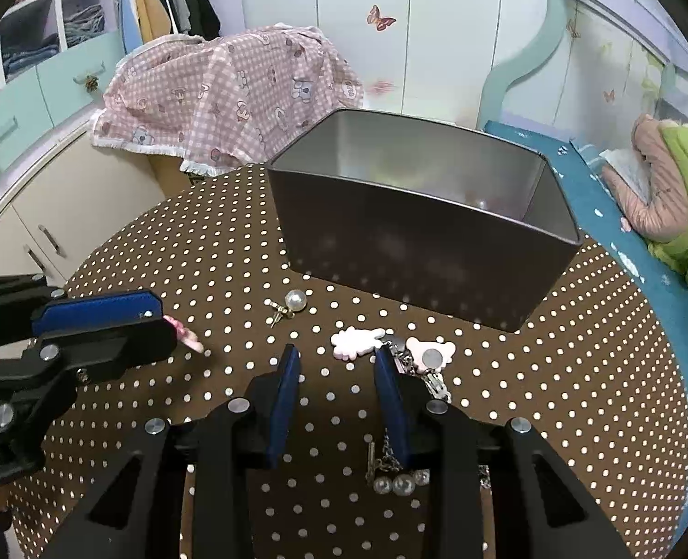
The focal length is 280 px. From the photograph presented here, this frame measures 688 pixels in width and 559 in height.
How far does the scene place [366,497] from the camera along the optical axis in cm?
9.1

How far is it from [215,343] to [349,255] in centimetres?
8.4

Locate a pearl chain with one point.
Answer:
(395,482)

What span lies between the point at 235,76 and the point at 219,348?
26.12 inches

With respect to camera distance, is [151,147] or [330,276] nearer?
[330,276]

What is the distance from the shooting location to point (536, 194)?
14.8cm

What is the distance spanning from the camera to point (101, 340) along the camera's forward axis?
0.06 meters

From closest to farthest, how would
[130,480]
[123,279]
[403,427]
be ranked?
[130,480] → [403,427] → [123,279]

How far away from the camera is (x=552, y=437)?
0.10 m

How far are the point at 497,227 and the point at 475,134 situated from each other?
92mm

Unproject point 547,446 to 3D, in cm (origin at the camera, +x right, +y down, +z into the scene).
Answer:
(5.6, 4.5, 5.3)

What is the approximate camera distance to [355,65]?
1034 millimetres

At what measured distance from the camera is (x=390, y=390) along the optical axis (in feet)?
0.29

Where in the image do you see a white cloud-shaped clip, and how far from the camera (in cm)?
[354, 342], 13.6 cm

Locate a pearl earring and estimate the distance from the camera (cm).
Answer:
(295, 300), 14.5 cm

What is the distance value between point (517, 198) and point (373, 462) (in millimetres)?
184

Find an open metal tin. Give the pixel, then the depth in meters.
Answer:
(406,259), 0.129 meters

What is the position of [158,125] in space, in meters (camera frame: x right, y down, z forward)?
(-0.557, -0.471, 0.631)

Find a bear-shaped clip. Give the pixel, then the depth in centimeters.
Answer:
[431, 352], 12.7 centimeters

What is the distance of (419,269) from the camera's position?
5.14 inches

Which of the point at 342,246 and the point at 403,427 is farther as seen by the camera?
the point at 342,246

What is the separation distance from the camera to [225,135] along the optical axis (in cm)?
58.4
